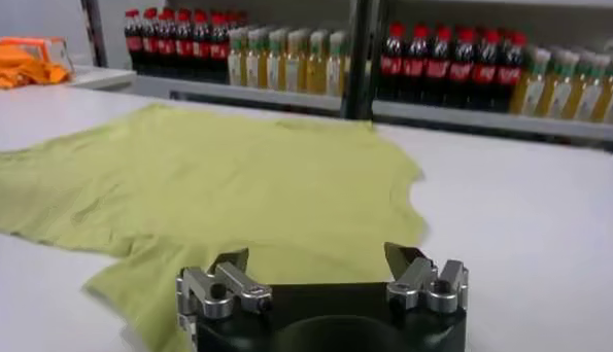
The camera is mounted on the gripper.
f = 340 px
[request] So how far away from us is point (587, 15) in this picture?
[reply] 45.8in
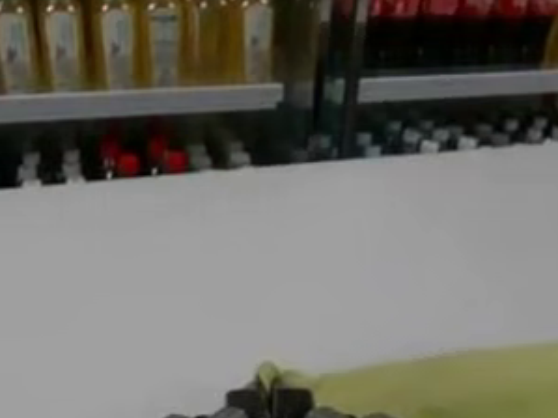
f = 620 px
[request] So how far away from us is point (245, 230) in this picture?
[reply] 15.1in
